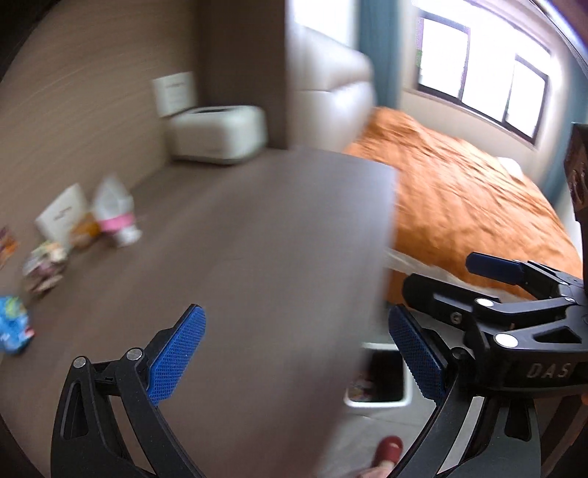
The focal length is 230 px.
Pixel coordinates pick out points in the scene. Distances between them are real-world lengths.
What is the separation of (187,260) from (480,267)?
289 mm

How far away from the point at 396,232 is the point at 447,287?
66.0cm

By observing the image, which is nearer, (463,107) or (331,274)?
(331,274)

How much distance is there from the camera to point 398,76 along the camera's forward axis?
4.996 ft

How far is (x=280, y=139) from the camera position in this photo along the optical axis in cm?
41.2

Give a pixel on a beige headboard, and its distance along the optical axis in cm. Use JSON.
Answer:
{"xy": [327, 74], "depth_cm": 58.3}

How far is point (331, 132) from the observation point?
699 millimetres

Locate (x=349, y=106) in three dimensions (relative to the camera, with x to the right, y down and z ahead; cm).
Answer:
(25.7, -63.9, 87.6)

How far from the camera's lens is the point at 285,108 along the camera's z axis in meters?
0.364

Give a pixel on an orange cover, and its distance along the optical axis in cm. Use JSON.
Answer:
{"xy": [459, 195], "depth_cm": 84.0}

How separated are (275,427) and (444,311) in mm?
133

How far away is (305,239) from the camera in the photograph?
25.0 centimetres

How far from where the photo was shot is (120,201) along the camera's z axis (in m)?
0.230

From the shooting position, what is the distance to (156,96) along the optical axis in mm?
296

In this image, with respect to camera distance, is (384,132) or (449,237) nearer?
(449,237)

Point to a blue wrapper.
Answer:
(13, 325)

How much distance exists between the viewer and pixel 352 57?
83.2 cm

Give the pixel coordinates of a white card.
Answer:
(63, 215)

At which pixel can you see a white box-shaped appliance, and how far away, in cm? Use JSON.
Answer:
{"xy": [221, 134], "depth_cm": 33.2}

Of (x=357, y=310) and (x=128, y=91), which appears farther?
(x=128, y=91)

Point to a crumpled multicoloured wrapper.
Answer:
(44, 265)

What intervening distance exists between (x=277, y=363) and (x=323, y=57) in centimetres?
78.5

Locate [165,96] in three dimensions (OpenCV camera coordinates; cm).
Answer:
(-24.5, -28.8, 31.3)
